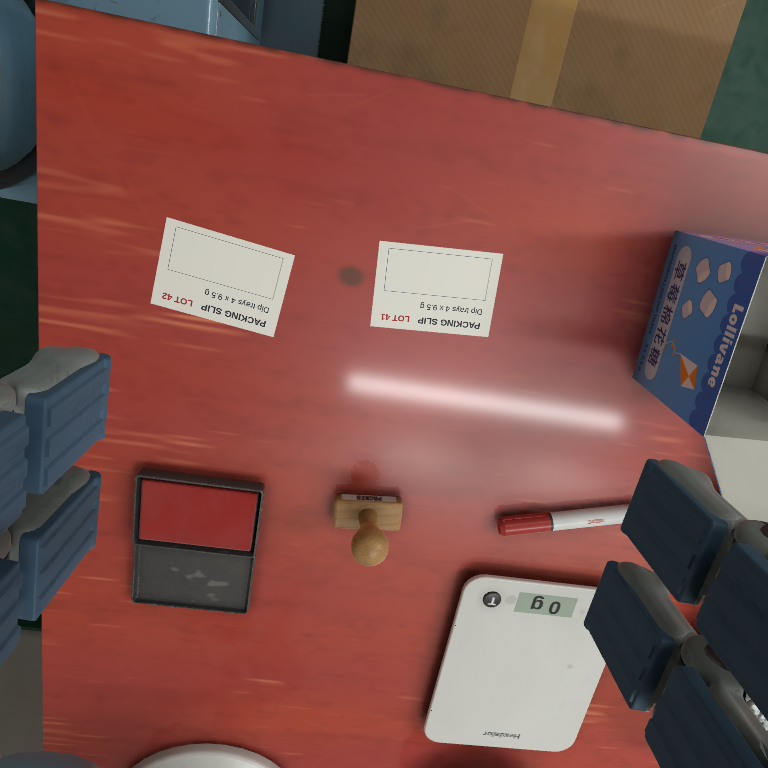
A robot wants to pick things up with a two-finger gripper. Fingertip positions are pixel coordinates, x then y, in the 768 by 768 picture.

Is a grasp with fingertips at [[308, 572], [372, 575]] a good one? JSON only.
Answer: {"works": false, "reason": "misses"}

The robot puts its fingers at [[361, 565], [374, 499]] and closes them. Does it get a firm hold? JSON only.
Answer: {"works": true}

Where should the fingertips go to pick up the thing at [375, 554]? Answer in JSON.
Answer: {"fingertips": [[338, 529], [399, 532]]}

